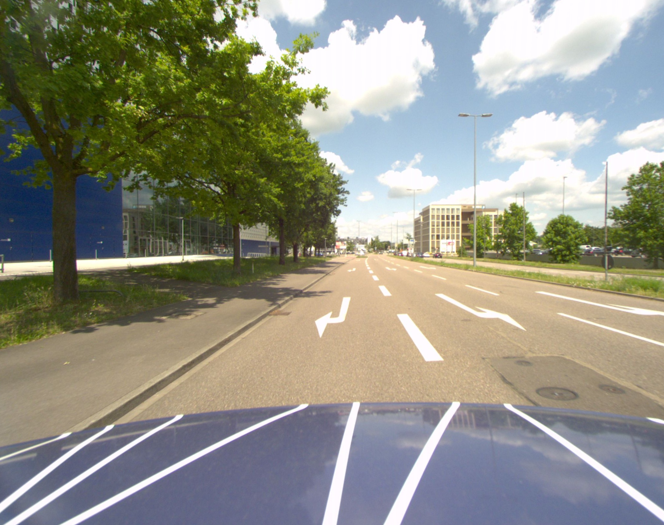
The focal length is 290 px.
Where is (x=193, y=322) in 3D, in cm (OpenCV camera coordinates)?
(-317, 139, 724)

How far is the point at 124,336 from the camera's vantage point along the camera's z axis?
6.18 metres

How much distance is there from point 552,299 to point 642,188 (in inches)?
1141

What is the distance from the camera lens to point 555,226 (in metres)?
37.5

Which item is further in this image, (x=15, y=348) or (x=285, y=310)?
(x=285, y=310)

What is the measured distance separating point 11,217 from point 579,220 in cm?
5717

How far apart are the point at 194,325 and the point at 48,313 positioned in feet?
12.8

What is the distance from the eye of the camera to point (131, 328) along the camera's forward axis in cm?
681

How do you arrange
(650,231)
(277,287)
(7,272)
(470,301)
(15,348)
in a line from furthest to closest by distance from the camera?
(650,231) → (7,272) → (277,287) → (470,301) → (15,348)

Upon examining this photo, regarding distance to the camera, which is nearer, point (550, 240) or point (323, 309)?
point (323, 309)

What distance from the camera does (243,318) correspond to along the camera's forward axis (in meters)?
7.73

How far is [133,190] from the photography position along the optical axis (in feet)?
60.5

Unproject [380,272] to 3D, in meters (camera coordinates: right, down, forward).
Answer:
(4.14, 0.80, 24.14)

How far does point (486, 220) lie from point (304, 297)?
65.9 metres

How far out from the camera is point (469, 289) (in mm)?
11993

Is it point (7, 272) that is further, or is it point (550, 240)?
point (550, 240)

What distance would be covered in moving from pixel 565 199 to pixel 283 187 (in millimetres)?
48443

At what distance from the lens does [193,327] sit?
676 cm

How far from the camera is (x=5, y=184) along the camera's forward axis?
71.2ft

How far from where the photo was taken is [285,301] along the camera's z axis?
10.2 m

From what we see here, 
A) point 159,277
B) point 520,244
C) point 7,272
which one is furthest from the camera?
point 520,244

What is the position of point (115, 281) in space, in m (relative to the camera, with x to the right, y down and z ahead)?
(-9.43, 0.83, 13.94)

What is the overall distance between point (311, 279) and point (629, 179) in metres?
32.4
